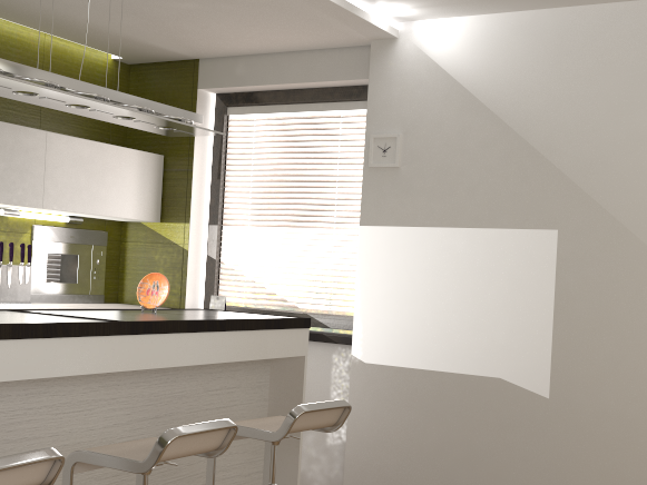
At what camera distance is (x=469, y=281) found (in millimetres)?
5218

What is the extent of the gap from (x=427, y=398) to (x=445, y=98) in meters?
1.60

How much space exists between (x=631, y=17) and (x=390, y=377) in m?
2.17

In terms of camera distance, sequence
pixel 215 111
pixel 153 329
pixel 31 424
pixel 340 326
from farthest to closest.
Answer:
1. pixel 215 111
2. pixel 340 326
3. pixel 153 329
4. pixel 31 424

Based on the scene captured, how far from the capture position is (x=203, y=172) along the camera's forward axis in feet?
20.8

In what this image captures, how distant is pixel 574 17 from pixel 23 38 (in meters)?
3.03

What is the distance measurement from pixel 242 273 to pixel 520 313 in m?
1.93

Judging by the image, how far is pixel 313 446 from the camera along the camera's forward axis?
5.72 m

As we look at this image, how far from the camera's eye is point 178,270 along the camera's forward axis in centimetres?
625

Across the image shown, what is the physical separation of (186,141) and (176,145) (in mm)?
80

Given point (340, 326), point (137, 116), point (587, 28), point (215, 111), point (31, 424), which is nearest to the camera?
point (31, 424)

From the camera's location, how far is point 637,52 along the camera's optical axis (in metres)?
4.89

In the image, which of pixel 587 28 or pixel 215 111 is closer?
pixel 587 28

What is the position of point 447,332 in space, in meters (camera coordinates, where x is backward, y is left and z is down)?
(-5.26, -0.65, 0.48)

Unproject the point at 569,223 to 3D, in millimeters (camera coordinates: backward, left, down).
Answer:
(-4992, -1208, -92)

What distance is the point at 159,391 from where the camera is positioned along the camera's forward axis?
431 centimetres

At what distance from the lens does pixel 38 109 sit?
5802 millimetres

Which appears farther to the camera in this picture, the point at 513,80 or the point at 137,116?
the point at 513,80

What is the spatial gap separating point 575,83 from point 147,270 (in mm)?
2898

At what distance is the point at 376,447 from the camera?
5.41m

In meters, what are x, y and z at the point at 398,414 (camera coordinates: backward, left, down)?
(-5.36, -0.40, 0.94)

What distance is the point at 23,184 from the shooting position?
5267 mm

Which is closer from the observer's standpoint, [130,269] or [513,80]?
[513,80]
